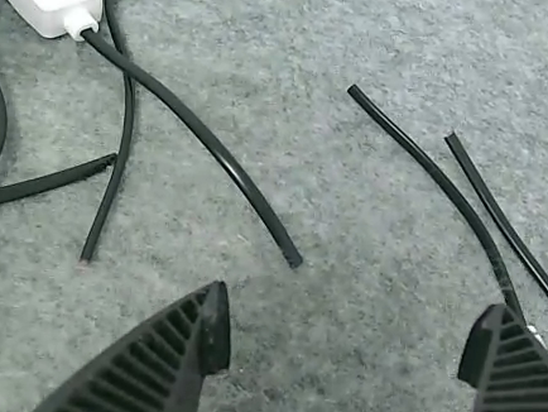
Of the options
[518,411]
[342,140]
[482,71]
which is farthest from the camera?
[482,71]

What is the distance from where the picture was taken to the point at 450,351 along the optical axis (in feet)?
0.67

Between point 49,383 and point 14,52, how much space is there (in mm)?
122

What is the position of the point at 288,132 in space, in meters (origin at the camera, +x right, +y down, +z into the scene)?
(0.006, -0.030, 0.229)

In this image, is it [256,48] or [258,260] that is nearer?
[258,260]

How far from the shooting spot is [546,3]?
315 mm

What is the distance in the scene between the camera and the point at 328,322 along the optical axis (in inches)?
7.70

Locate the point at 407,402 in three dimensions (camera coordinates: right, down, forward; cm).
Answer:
(4.3, 6.4, 19.0)

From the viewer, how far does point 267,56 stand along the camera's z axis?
0.801ft

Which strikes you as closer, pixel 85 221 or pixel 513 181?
pixel 85 221

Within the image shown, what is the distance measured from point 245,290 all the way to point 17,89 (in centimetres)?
11.0

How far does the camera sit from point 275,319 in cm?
19.1

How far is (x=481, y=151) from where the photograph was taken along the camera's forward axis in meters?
0.25

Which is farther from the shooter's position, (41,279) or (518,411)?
(41,279)

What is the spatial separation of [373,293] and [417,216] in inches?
1.57

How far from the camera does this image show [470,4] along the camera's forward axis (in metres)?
0.30

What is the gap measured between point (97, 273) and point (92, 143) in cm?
4.9

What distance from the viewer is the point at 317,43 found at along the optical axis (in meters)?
0.26

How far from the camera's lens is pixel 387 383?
0.628ft

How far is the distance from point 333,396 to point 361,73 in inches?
5.49

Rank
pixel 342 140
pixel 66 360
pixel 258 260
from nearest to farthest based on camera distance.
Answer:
pixel 66 360 → pixel 258 260 → pixel 342 140

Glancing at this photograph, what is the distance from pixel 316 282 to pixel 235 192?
4.3 centimetres

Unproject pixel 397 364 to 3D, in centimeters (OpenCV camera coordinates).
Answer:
(4.1, 5.3, 19.5)
